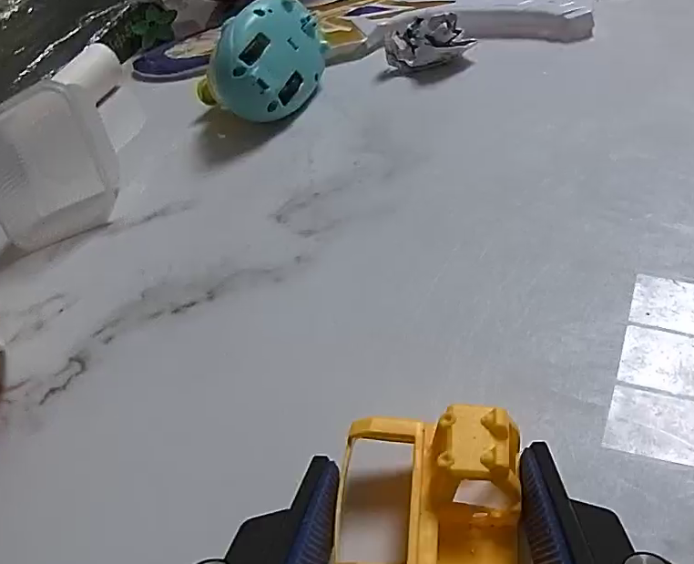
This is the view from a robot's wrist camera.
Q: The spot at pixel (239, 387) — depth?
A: 0.163 m
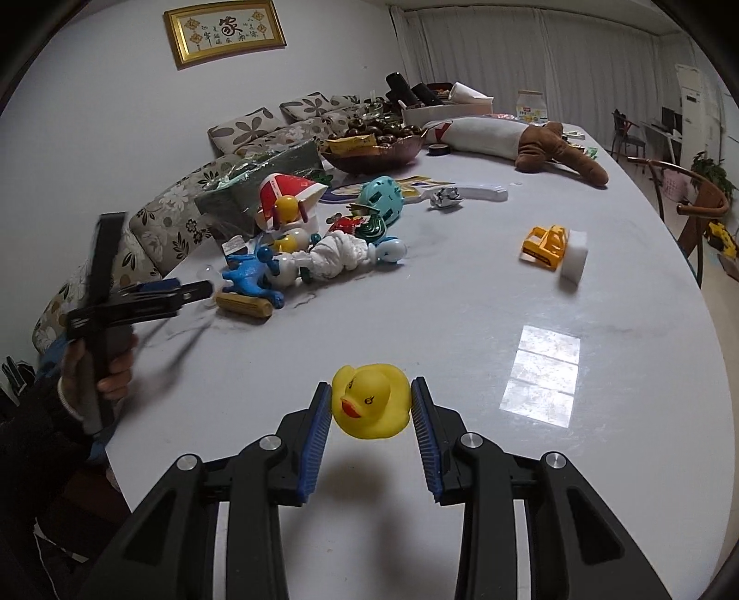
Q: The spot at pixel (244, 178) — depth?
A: 0.366 m
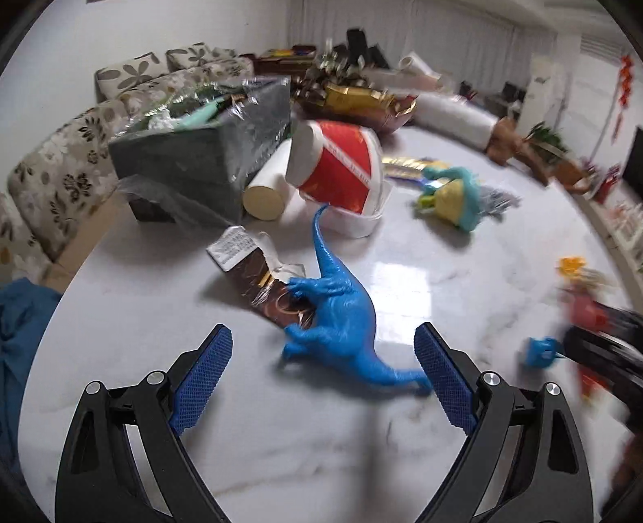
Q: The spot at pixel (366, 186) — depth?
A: 0.208 m
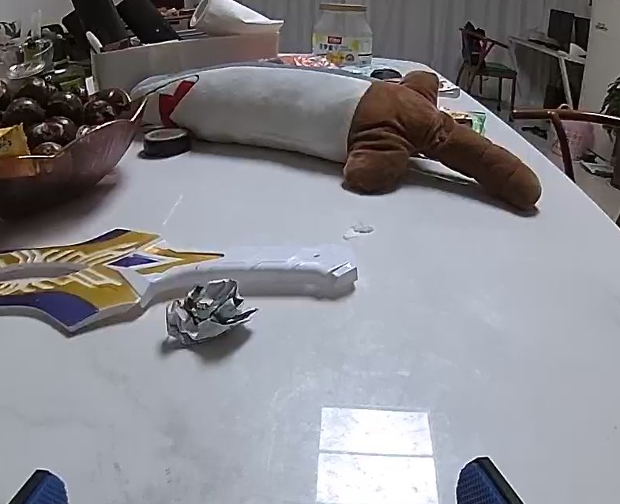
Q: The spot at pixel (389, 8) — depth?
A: 4.155 m
